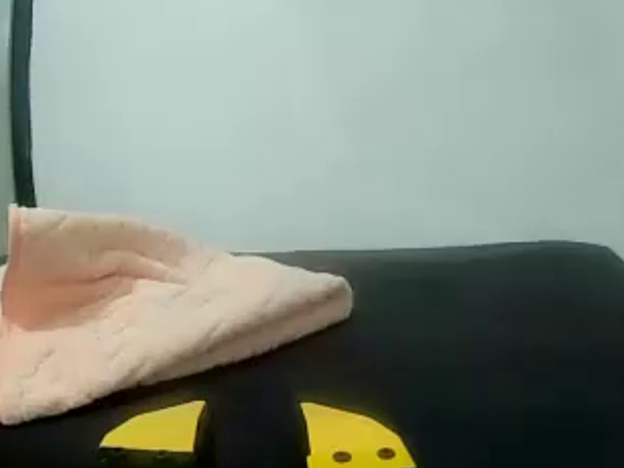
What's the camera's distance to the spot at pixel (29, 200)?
97.8 cm
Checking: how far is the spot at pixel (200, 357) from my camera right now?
23.6 cm
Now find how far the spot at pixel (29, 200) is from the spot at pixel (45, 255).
94.9 cm
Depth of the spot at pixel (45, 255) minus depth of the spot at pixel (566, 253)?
-19.6 cm
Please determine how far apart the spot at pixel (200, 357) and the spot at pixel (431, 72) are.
47.6 cm
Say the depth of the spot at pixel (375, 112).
58.3 cm
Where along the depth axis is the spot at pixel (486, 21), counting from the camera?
49.0 cm
